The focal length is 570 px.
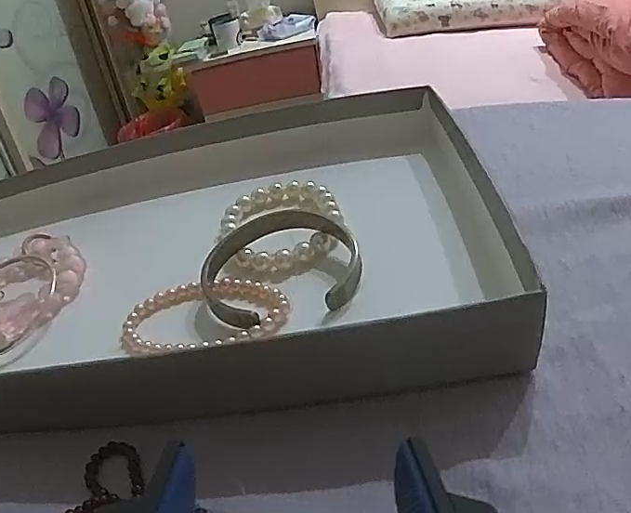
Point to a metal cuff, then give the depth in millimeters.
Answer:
(346, 259), 255 millimeters

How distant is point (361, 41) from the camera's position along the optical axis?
1684 mm

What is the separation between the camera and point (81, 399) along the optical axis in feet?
0.608

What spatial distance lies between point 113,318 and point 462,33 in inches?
63.91

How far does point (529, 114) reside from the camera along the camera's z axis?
1.183 ft

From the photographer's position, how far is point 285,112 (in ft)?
1.128

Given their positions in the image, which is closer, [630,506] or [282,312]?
[630,506]

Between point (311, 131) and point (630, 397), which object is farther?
point (311, 131)

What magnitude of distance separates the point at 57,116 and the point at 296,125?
1.705 metres

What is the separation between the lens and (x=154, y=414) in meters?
0.191

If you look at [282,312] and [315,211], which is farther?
[315,211]

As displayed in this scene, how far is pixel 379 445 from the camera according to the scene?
171 mm

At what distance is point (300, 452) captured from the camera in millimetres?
175

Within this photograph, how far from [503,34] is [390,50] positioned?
34.9 cm

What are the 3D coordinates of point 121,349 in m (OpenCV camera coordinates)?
(-0.083, 0.039, 0.232)

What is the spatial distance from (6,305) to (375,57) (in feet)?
4.683

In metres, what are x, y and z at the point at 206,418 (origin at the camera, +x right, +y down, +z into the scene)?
(-0.038, 0.057, 0.193)

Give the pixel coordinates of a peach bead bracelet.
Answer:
(169,324)

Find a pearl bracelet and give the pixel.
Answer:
(281, 197)

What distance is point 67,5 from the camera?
1.880m
